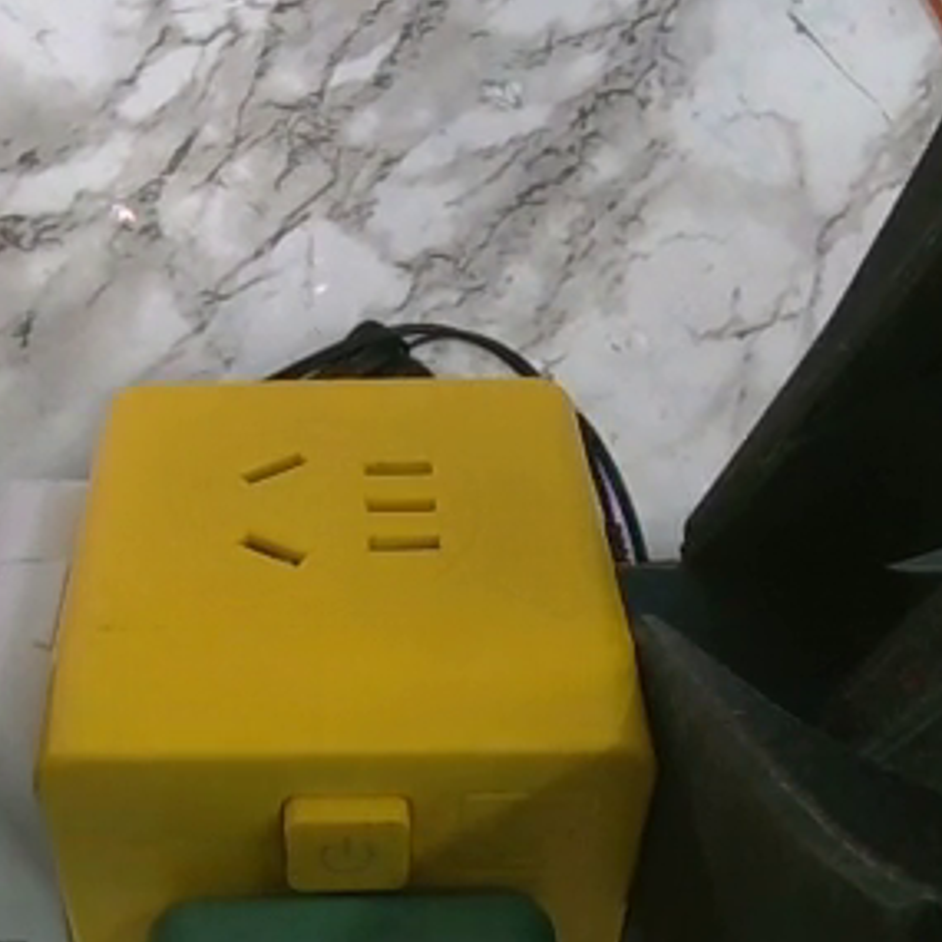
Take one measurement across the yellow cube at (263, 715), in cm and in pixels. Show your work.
True size ≈ 5.6 cm
Edge pixels: (49, 720), (644, 707)
Size in pixels = √((644 - 49)² + (720 - 707)²) = 595 px
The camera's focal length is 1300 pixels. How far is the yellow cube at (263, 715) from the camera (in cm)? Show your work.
Distance = focal length × true size / size in pixels = 1300 × 5.6 / 595 = 12.2 cm
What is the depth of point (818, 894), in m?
0.084
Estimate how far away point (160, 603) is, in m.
0.131
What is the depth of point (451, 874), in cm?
12.7
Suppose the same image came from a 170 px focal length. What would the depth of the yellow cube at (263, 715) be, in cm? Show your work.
Distance = focal length × true size / size in pixels = 170 × 5.6 / 595 = 1.6 cm
